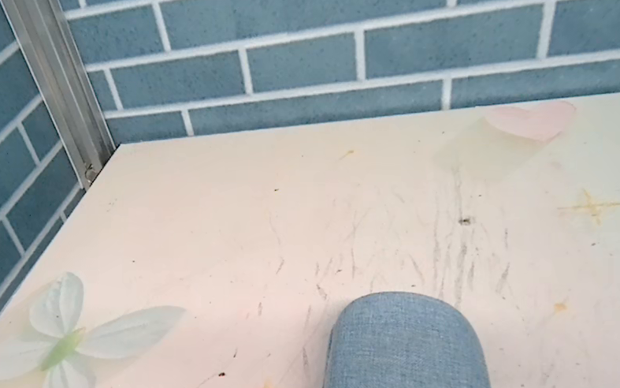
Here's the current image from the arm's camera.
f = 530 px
What's the range from the camera to point (327, 215) (inches)? Roughly is fine.
Answer: 13 inches
depth from camera for point (538, 132)
(in inches) Roughly is fine.
Answer: 15 inches
Checking: how far is point (146, 367) from my camera right now (inches)? Roughly is fine.
Answer: 10 inches
Of point (486, 333) and point (372, 251), which lies nearer to the camera?
Answer: Point (486, 333)
Depth to point (221, 72), please. (in inches) Roughly is fine.
Answer: 19 inches
what depth is point (431, 57) at
(in inches) Roughly is fine.
Answer: 17 inches
